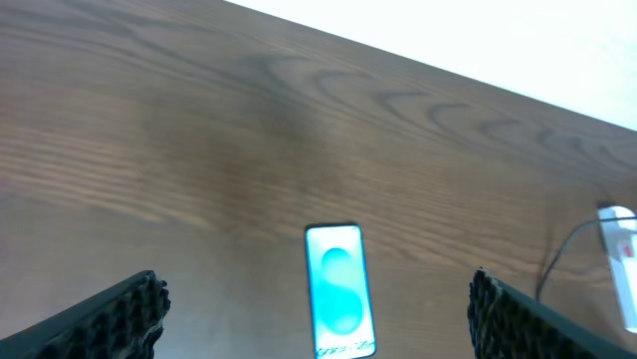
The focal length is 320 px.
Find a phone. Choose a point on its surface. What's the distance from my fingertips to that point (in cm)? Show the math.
Where the fingertips would meet: pixel (317, 294), depth ≈ 9.5 cm
Phone: pixel (336, 272), depth ≈ 40.1 cm
Forward = object depth - fingertip depth = 40.1 - 9.5 = 30.6 cm
Right of the fingertips ≈ 2.0 cm
Down from the fingertips ≈ 8.1 cm
Total distance = √(forward² + right² + down²) = √(30.6² + 2.0² + 8.1²) = 31.7 cm
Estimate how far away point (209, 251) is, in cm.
37.3
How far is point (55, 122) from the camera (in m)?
0.369
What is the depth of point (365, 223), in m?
0.442
